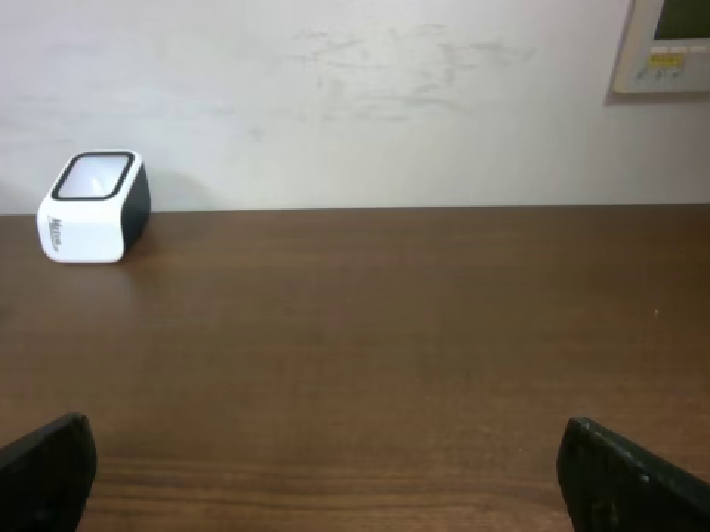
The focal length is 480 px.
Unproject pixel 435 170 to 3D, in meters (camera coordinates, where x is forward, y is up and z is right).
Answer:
(0.627, 0.123, 0.103)

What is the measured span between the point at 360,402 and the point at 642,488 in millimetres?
268

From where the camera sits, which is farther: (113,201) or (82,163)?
(82,163)

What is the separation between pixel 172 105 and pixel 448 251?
369 millimetres

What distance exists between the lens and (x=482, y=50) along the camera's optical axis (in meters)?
0.561

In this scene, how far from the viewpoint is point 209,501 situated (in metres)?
0.262

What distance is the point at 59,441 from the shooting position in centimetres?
8.0

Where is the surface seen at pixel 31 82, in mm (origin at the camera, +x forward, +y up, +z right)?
(536, 217, -381)

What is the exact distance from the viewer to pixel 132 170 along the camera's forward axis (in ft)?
1.701

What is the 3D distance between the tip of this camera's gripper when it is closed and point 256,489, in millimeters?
204

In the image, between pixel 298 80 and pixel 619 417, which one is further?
pixel 298 80

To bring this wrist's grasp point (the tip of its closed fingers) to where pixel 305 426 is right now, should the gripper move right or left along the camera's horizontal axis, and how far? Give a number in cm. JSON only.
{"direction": "left", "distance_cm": 2.6}

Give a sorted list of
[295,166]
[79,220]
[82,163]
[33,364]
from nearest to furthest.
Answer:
[33,364]
[79,220]
[82,163]
[295,166]

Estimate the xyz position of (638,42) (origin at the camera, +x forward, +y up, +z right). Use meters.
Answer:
(0.574, 0.261, 0.328)

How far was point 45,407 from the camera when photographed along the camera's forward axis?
1.046 ft

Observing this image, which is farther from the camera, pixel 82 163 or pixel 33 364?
pixel 82 163

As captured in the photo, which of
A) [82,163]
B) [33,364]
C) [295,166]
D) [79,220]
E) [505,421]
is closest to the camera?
[505,421]

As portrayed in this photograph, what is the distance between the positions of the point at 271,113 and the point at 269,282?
228mm

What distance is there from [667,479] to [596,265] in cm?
48.3

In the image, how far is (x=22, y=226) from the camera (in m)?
0.574

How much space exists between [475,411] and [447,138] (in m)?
0.382

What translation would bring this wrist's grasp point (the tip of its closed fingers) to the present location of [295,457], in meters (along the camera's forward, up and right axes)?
(0.196, -0.082, -0.030)

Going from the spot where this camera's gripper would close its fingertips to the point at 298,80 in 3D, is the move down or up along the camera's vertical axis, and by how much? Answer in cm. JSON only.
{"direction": "up", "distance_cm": 25.2}

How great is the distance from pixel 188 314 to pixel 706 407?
1.300ft

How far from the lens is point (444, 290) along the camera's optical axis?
18.11 inches

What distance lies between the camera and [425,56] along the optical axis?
558mm

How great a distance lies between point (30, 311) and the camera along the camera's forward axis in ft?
1.375
